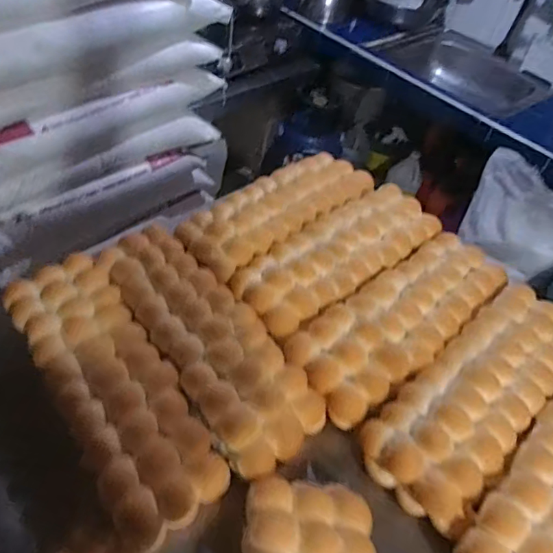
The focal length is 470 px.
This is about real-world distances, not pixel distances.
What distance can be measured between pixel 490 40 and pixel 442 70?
0.747 ft

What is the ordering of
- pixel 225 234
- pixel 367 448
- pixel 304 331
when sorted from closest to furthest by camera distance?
pixel 367 448
pixel 304 331
pixel 225 234

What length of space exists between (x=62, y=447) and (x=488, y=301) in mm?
657

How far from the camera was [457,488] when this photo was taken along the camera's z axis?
602 millimetres

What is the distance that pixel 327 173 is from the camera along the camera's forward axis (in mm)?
943

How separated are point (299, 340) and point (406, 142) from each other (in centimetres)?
166.4

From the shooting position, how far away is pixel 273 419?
610 mm

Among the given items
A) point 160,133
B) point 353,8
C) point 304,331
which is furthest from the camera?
point 353,8

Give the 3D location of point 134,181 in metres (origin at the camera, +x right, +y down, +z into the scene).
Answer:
(-0.428, -0.289, 1.364)

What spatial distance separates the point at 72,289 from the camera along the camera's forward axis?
67.2 cm

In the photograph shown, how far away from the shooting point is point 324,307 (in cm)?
73.5

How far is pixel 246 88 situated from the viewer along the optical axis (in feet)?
6.546

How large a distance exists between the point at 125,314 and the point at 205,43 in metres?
0.929

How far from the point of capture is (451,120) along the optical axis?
1966 millimetres

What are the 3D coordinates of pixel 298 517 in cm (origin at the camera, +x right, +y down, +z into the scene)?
(2.0, 26.0, 54.5)

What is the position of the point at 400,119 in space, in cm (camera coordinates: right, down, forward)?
(53.5, -69.8, 209.9)

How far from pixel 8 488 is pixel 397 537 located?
510 mm

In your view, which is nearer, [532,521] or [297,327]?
[532,521]

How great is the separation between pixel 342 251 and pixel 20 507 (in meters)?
0.580

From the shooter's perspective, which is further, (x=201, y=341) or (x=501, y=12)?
(x=501, y=12)

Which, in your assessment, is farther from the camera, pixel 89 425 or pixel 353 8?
pixel 353 8

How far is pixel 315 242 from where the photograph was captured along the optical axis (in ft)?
2.668

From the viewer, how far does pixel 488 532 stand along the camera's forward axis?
58.6cm
